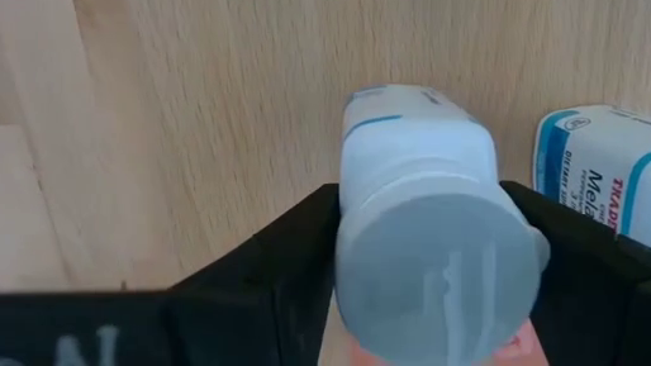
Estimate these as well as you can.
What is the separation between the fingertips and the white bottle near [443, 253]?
3.8cm.
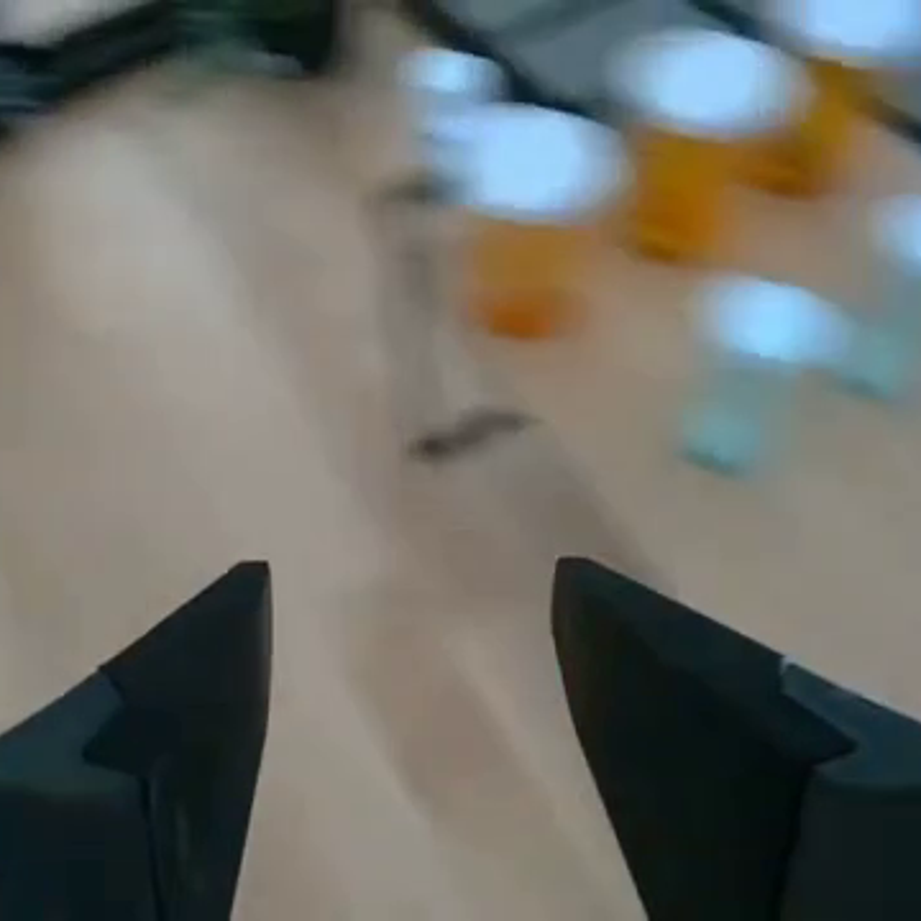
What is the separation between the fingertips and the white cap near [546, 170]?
17.9cm.
